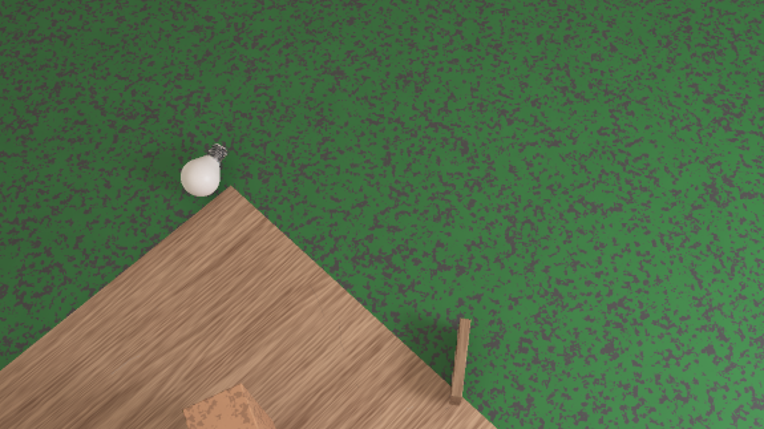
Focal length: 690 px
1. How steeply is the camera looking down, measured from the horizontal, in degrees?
60
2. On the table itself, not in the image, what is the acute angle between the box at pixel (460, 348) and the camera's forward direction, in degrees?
13
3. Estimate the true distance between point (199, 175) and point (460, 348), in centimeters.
25.3
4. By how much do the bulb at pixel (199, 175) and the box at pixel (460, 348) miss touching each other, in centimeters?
23.2
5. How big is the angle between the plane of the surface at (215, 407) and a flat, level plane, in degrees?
0
